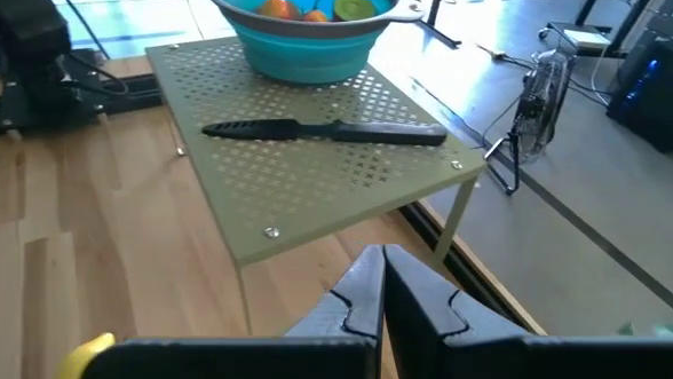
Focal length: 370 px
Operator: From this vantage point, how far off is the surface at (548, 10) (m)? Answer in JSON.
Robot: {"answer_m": 3.85}
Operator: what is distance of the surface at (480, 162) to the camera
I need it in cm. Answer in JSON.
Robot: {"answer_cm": 33}
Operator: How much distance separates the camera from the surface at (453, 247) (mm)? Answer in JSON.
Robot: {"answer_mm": 427}
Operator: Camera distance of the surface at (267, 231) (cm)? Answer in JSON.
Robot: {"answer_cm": 26}
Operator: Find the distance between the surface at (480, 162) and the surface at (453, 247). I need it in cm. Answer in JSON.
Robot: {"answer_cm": 13}
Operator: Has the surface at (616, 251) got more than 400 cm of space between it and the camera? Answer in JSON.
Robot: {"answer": false}
